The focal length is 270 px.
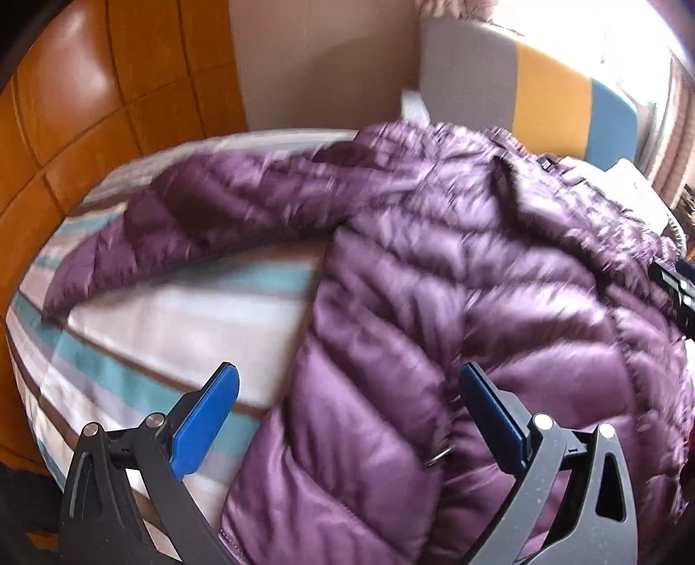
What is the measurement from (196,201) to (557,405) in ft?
0.933

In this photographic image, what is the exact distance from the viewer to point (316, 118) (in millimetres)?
1100

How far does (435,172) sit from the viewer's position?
0.713 feet

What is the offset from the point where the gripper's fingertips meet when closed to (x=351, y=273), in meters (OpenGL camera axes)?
(0.003, 0.044, -0.019)

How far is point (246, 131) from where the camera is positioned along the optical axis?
1.205m

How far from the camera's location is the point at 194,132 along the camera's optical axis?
3.047ft

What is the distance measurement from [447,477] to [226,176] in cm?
25.9

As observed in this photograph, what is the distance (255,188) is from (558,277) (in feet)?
0.768

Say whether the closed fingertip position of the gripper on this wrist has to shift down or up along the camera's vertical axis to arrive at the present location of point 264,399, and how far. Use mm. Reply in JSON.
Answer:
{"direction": "down", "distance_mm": 24}

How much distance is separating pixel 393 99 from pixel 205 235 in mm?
1141

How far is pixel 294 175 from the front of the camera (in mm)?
210

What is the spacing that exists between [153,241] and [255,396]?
167 millimetres

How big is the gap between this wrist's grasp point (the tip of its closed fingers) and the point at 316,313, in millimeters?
28

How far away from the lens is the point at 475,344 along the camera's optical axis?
0.124 metres

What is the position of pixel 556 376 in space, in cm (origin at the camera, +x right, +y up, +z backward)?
(10.6, -4.4, -9.9)

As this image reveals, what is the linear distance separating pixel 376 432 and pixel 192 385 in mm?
112

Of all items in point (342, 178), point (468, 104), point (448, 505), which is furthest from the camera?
point (468, 104)

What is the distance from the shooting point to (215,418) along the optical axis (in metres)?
0.085

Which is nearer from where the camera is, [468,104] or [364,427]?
[364,427]

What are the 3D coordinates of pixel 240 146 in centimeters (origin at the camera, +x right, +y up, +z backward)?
(-16.5, 22.4, -35.4)

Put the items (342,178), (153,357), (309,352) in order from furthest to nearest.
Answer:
(342,178) → (153,357) → (309,352)

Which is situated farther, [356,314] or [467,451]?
[356,314]

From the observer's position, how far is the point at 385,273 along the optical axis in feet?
0.489

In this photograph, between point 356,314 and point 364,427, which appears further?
point 356,314

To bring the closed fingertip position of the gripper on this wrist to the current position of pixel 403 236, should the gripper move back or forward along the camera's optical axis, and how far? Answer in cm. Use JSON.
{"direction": "forward", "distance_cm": 3.5}

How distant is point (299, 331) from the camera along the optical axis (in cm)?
15.7

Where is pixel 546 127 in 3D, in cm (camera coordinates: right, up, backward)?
(73.1, 59.0, -63.5)
